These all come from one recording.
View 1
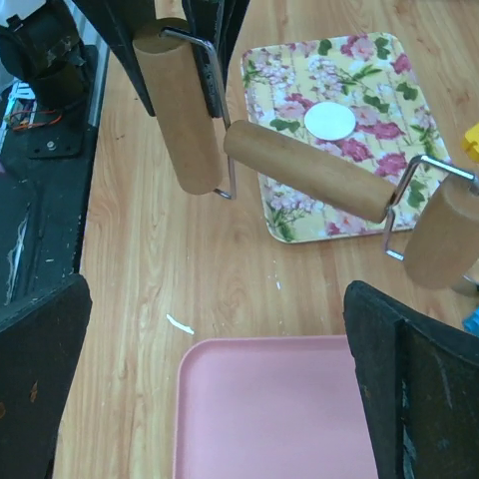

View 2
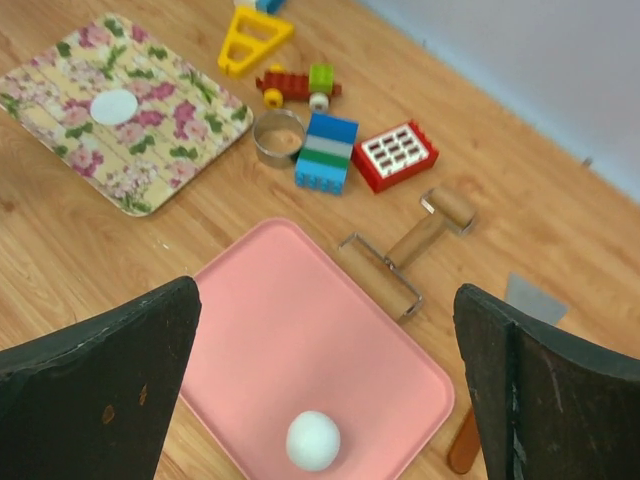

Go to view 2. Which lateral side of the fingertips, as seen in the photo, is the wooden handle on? right
